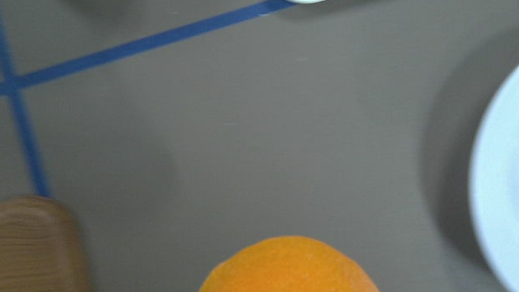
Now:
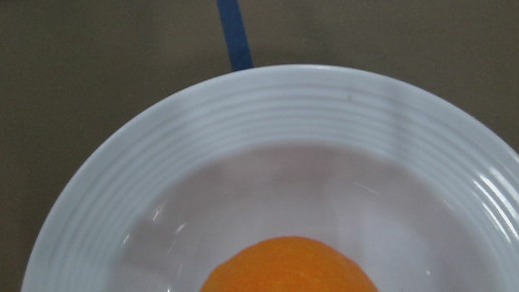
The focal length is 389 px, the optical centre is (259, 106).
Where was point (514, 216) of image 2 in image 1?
out of view
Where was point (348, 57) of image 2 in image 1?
out of view
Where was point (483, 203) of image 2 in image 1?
out of view
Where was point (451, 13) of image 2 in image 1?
out of view
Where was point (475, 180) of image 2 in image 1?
out of view
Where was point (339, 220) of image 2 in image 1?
out of view
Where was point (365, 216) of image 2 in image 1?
out of view
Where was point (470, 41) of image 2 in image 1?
out of view
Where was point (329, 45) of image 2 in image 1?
out of view
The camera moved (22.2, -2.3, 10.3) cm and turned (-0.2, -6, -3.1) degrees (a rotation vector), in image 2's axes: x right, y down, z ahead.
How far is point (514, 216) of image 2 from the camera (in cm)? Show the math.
Match in image 1: out of view, so can't triangulate
Depth by eye ≈ 14.1 cm
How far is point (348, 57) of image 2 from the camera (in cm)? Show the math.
Match in image 1: out of view, so can't triangulate
Depth by eye ≈ 18.0 cm
